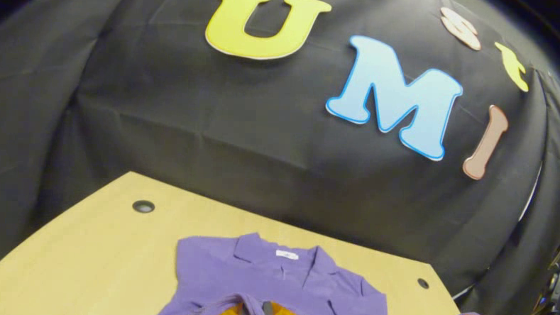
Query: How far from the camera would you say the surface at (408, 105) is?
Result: 0.541 m
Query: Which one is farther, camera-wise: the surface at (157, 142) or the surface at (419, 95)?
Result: the surface at (157, 142)
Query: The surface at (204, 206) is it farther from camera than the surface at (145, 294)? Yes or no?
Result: yes
